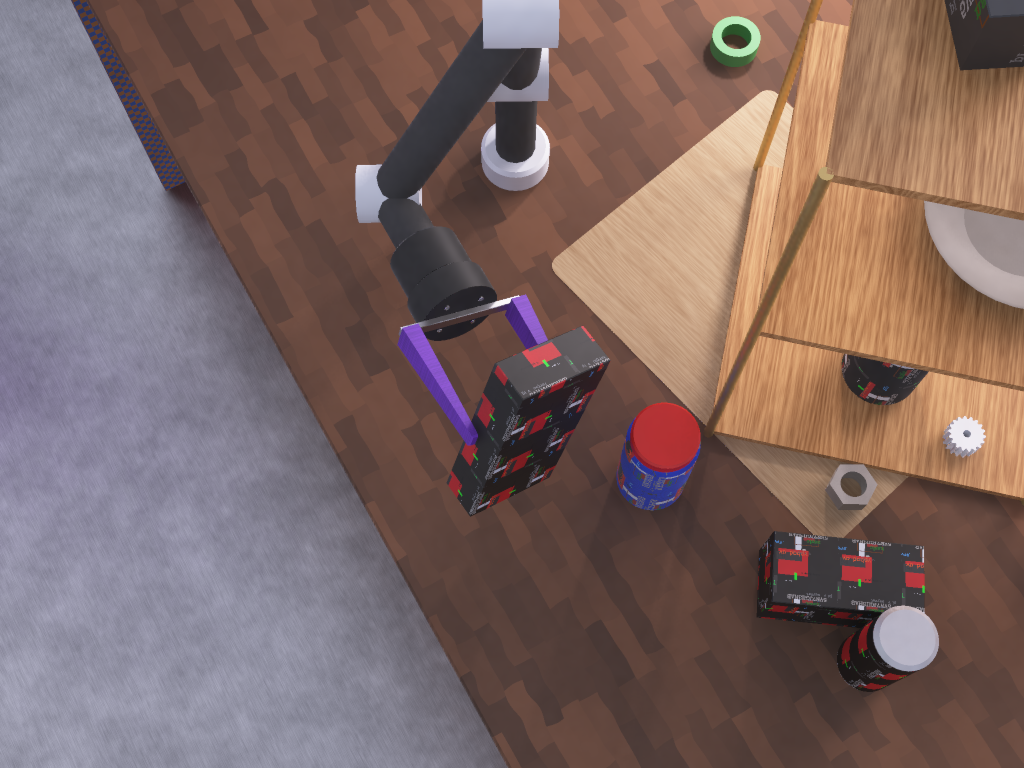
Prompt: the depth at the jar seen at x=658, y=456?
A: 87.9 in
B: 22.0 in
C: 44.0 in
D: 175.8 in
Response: C

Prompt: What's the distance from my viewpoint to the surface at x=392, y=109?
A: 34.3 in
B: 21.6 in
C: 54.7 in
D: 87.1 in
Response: C

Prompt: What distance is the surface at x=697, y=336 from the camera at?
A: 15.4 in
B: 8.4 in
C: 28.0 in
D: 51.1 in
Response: D

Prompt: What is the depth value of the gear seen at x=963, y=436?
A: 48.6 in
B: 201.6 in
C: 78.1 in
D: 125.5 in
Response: A

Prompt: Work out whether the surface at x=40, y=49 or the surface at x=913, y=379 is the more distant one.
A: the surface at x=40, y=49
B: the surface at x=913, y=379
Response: A

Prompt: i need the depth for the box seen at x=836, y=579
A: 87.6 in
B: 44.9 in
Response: B

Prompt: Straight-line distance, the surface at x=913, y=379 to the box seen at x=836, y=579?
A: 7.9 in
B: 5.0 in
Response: A

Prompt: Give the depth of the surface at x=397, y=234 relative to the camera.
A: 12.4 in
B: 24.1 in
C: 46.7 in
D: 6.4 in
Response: C

